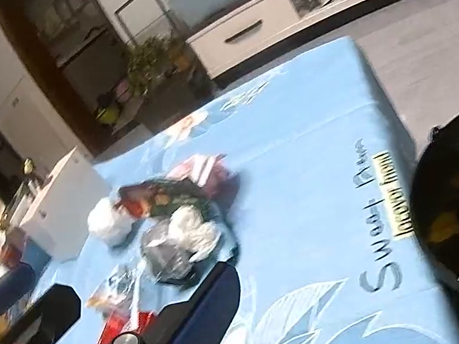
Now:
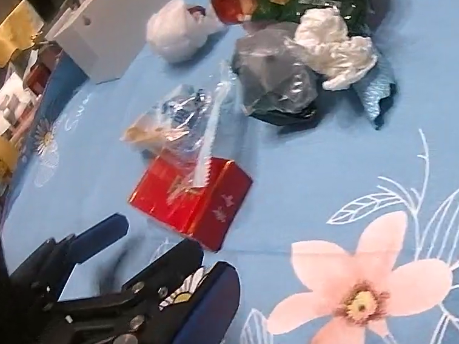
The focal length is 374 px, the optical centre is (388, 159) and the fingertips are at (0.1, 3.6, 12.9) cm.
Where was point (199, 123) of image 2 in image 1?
[130, 290]
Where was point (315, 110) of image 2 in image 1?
[195, 273]
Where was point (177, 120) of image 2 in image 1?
[119, 289]
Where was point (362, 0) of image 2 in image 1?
[205, 197]
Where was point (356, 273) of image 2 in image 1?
out of view
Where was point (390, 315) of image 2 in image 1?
out of view
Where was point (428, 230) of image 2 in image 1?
[255, 335]
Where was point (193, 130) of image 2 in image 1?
[128, 296]
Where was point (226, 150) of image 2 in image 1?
[151, 305]
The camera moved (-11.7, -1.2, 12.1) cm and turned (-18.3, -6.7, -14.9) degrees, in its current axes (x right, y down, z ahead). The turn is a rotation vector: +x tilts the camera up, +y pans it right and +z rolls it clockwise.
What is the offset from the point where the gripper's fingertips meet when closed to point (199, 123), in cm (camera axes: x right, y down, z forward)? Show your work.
Same point in image 1: (130, 290)
Lens distortion: too large to triangulate
Estimated depth ~ 24.1 cm
Right of the camera ~ -13.5 cm
Down from the camera ~ -2.6 cm
Offset = (right, down, depth) - fingertips = (-13.5, -2.6, 24.1) - (0.1, 3.6, 12.9) = (-13.6, -6.2, 11.2) cm
Is that point where the fingertips would close? no
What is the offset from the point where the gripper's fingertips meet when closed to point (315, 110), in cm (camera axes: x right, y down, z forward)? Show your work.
Same point in image 1: (195, 273)
Lens distortion: too large to triangulate
Estimated depth ~ 24.6 cm
Right of the camera = (x - centre x) * depth / focal length = (315 - 388) * 24.6 / 374 = -4.8 cm
Down from the camera = (y - centre y) * depth / focal length = (110 - 159) * 24.6 / 374 = -3.2 cm
Offset = (right, down, depth) - fingertips = (-4.8, -3.2, 24.6) - (0.1, 3.6, 12.9) = (-4.9, -6.8, 11.7) cm
Is that point where the fingertips would close? no
